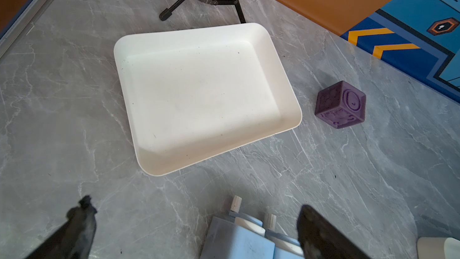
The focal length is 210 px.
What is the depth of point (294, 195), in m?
0.340
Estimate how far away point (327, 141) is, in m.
0.398
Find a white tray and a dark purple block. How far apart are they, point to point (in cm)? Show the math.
White tray: at (210, 97), depth ≈ 35.1 cm
Dark purple block: at (340, 99), depth ≈ 36.9 cm
Difference in the image plane ≈ 23.2 cm
Depth difference = 36.9 - 35.1 = 1.8 cm
Total distance = sqrt(difference in the image plane^2 + depth difference^2) = sqrt(23.2^2 + 1.8^2) = 23.3 cm
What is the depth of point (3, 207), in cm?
23.1
